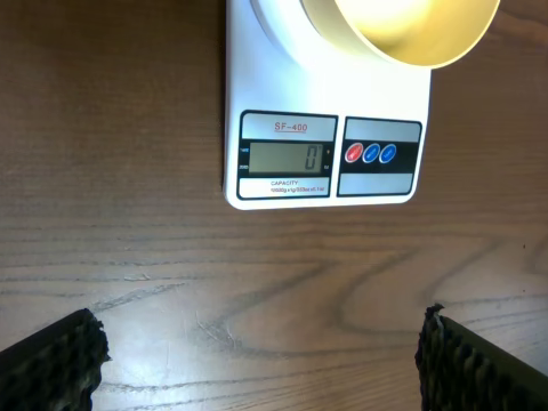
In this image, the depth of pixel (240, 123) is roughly 220 mm.
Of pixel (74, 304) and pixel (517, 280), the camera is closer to pixel (74, 304).
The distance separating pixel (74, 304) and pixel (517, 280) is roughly 400 mm.
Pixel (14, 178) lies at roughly 195 mm from the camera.
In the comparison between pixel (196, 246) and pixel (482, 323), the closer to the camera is pixel (196, 246).
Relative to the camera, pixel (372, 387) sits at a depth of 320 mm.
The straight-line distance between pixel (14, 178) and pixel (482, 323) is 406 mm.
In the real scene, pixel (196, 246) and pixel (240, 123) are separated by 83 mm, point to point.
